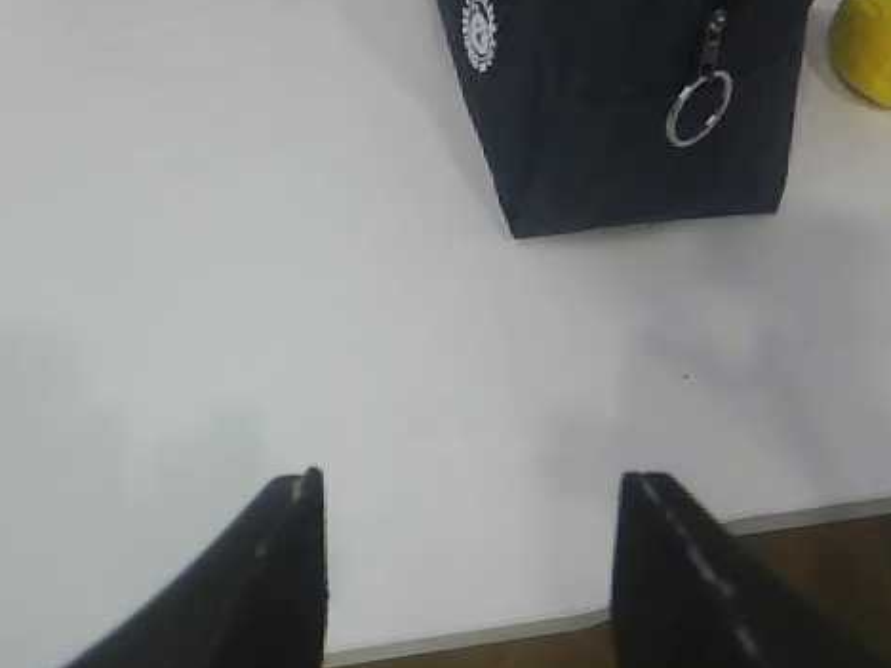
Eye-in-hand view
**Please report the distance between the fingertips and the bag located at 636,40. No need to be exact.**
24 cm.

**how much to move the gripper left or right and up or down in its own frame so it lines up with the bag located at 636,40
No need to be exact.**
6 cm right, 4 cm up.

